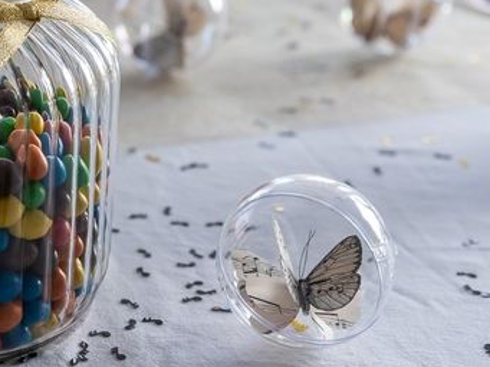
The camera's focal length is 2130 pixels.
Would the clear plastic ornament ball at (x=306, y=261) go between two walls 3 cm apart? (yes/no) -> no
